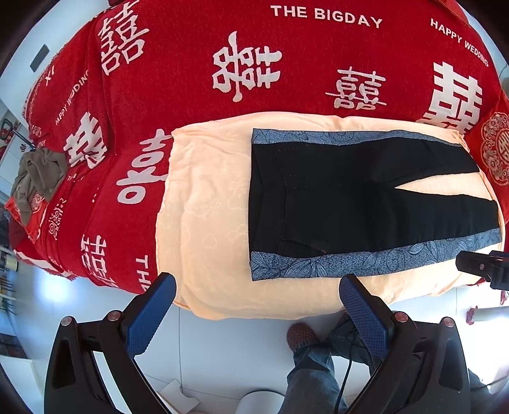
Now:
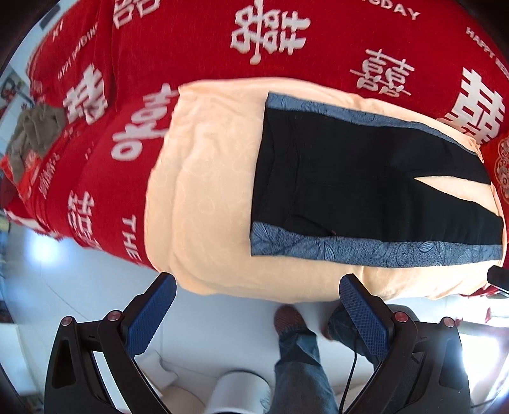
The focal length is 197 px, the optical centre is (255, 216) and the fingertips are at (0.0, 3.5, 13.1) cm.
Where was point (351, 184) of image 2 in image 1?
[336, 204]
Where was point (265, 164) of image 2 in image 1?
[256, 198]
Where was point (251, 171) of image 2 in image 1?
[244, 207]
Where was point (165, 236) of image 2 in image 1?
[176, 271]
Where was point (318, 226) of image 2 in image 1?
[308, 247]
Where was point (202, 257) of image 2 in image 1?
[210, 286]
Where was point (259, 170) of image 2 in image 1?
[251, 204]
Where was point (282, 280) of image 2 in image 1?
[283, 299]
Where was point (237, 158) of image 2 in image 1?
[231, 196]
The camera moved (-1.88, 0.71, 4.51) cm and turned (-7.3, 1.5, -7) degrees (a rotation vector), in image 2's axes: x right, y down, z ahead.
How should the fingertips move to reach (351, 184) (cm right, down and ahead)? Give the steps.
Match in image 1: (336, 204)
Lens distortion: too large to triangulate
Depth ≈ 31.5 cm
Right of the camera ≈ 16.9 cm
Down from the camera ≈ -5.6 cm
From the fingertips = (right, down, depth) − fingertips = (16.9, -5.6, 31.5) − (0.0, 3.5, 13.1) = (16.9, -9.1, 18.4) cm
Between the fingers? no
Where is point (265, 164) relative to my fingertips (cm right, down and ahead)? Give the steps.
Match in image 1: (256, 198)
Lens distortion: too large to triangulate
Depth ≈ 33.2 cm
Right of the camera ≈ 1.7 cm
Down from the camera ≈ -9.0 cm
From the fingertips = (right, down, depth) − fingertips = (1.7, -9.0, 33.2) − (0.0, 3.5, 13.1) = (1.7, -12.5, 20.1) cm
Between the fingers? no
